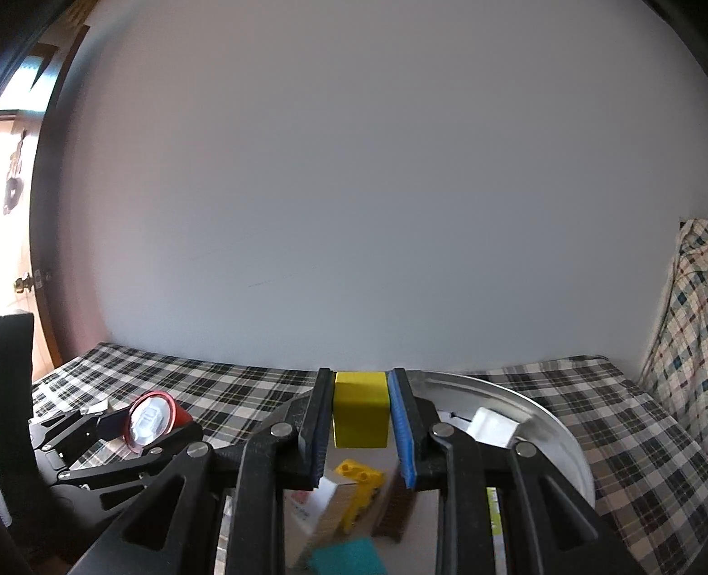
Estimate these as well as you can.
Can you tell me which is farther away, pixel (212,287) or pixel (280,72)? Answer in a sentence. For pixel (212,287) versus pixel (280,72), the deeper object is pixel (212,287).
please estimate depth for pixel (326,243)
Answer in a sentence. The z-distance from the camera to pixel (326,243) is 38.2 centimetres.
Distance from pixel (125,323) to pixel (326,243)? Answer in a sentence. The straight-line distance between pixel (326,243) and pixel (125,323) is 51.9 centimetres.
